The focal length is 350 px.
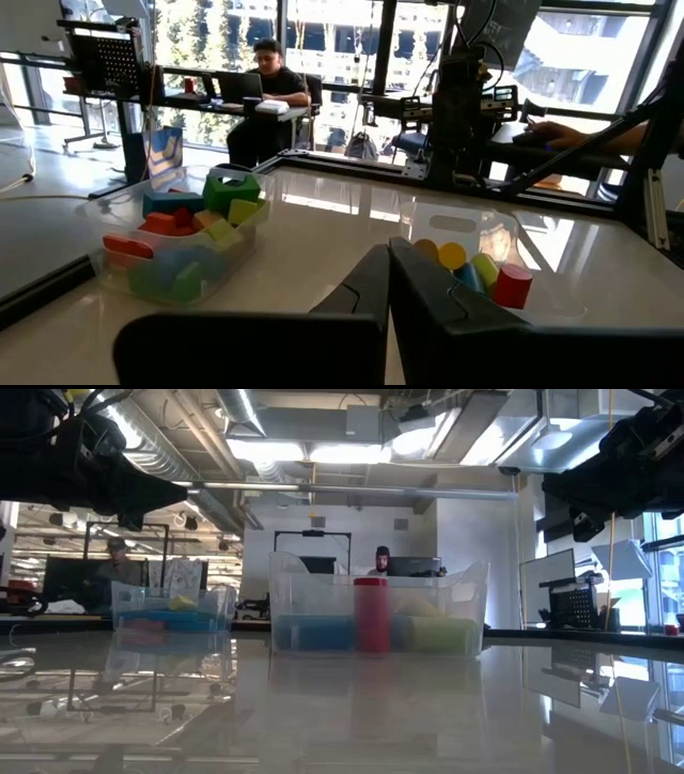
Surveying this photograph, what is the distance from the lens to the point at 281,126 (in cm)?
241.3

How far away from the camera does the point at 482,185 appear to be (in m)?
0.734

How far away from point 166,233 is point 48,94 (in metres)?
4.526

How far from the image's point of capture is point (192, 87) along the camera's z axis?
8.176 ft

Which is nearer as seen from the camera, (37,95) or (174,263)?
(174,263)

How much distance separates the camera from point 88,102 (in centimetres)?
359.4

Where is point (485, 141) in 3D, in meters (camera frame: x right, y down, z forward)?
(0.412, -0.163, 1.012)

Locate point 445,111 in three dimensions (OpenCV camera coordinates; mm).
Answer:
(156, -130, 533)

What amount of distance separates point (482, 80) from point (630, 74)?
11.159 feet

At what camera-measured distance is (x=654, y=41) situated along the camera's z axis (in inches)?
106.86

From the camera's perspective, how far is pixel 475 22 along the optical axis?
998 millimetres

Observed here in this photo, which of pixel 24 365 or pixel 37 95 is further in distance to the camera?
pixel 37 95

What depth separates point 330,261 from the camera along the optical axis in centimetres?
43.8

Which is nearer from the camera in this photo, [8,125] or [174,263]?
[174,263]

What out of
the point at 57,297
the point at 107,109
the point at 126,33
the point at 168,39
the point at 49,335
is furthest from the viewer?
the point at 107,109

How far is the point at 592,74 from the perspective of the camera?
3.058m

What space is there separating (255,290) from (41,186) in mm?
3274

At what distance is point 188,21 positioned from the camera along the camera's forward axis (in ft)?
10.606

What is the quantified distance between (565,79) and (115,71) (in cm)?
359.7

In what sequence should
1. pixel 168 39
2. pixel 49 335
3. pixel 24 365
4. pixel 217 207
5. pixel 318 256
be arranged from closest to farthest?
pixel 24 365
pixel 49 335
pixel 217 207
pixel 318 256
pixel 168 39

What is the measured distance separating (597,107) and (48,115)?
5489 millimetres

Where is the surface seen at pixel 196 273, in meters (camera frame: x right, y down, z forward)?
(-0.144, 0.075, 0.335)

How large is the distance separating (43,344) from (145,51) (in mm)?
2409
